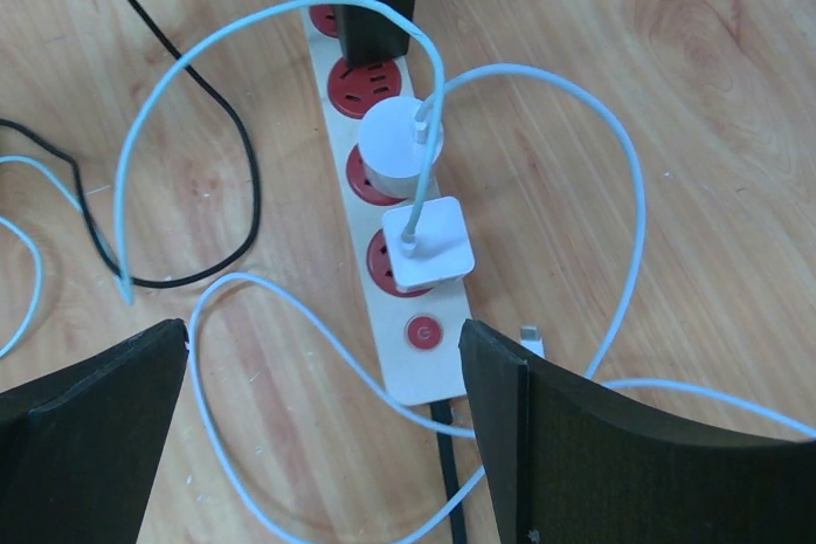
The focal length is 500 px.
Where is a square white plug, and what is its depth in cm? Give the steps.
Position in the image: (429, 243)
Edge pixels: (390, 252), (466, 233)
Apparent span = √((466 - 390)² + (252 - 233)²) = 78 px
True span ≈ 3.1 cm
Distance = focal length × true span / apparent span = 500 × 3.1 / 78 = 19.9 cm
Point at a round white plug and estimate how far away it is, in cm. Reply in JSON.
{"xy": [394, 140], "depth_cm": 20.2}
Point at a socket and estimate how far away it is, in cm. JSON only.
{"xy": [423, 363], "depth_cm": 22.6}
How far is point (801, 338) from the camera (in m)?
0.24
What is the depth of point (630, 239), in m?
0.25
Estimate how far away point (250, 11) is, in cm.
29.4
